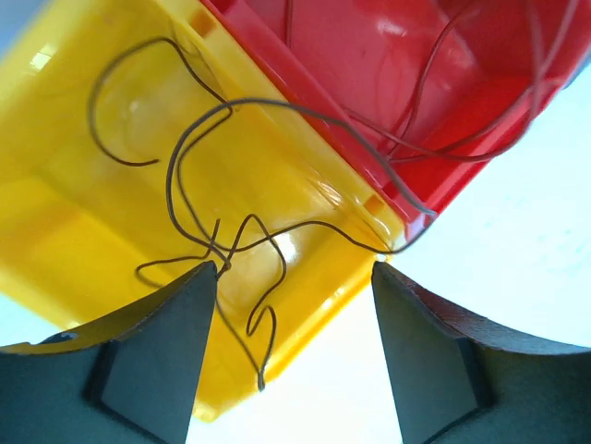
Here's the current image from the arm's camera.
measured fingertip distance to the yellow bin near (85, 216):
11.9 centimeters
